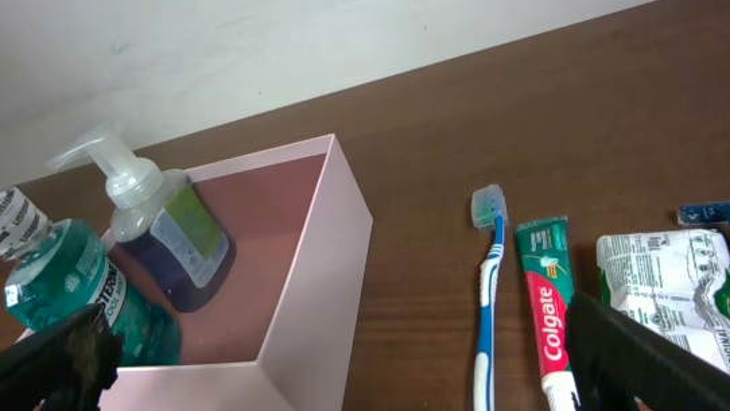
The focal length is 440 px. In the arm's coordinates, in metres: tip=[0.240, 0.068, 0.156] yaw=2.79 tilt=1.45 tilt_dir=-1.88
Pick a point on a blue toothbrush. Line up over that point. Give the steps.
Blue toothbrush: pixel (489, 201)
Going straight down, the gripper lands: below the picture
Gap right in the picture ~ 0.074 m
Gap up in the picture ~ 0.200 m
Picture right, in the arm's axes = (cos(yaw), sin(yaw)) = (cos(2.79), sin(2.79)) = (-0.939, 0.344)
Picture up, in the arm's axes = (-sin(yaw), cos(yaw)) = (-0.344, -0.939)
Move = gap right * picture right + gap up * picture up = 0.074 * (-0.939, 0.344) + 0.200 * (-0.344, -0.939) = (-0.138, -0.162) m
Target = tip + move = (0.240, 0.068) + (-0.138, -0.162) = (0.102, -0.094) m
Distance to move = sqrt((-0.138)**2 + (-0.162)**2) = 0.213 m
Lined up before moving (within 0.02 m)? 0.213 >= 0.02, so no
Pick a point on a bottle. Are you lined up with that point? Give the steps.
Bottle: pixel (63, 276)
Going straight down, the gripper lands: below the picture
Gap right in the picture ~ -0.189 m
Gap up in the picture ~ 0.127 m
Picture right, in the arm's axes = (cos(yaw), sin(yaw)) = (cos(2.79), sin(2.79)) = (-0.939, 0.344)
Picture up, in the arm's axes = (-sin(yaw), cos(yaw)) = (-0.344, -0.939)
Move = gap right * picture right + gap up * picture up = -0.189 * (-0.939, 0.344) + 0.127 * (-0.344, -0.939) = (0.134, -0.184) m
Target = tip + move = (0.240, 0.068) + (0.134, -0.184) = (0.374, -0.116) m
Distance to move = sqrt(0.134**2 + (-0.184)**2) = 0.228 m
Lined up (within 0.02 m)? 0.228 >= 0.02, so no
